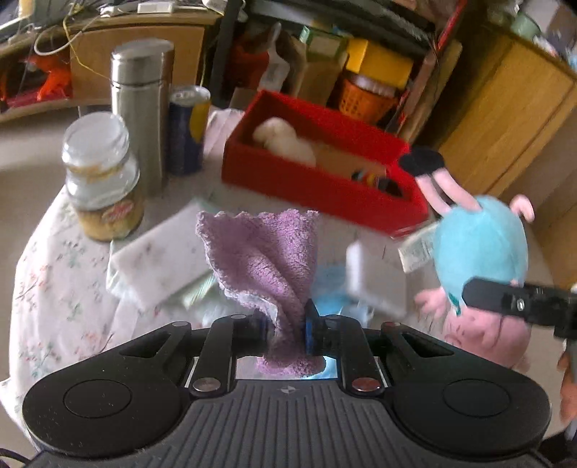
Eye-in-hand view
Of the spot at (322, 253) and the spot at (368, 84), the one sitting further away is the spot at (368, 84).
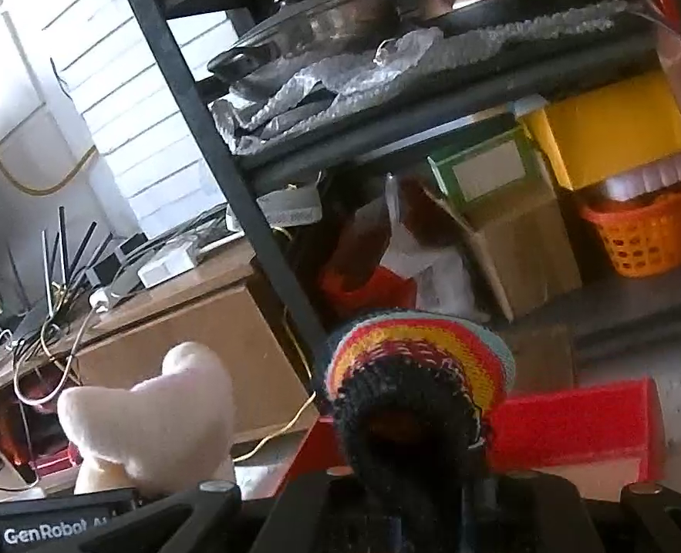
Of the spot at (548, 355) and the spot at (446, 261), the one sitting further away is the spot at (446, 261).
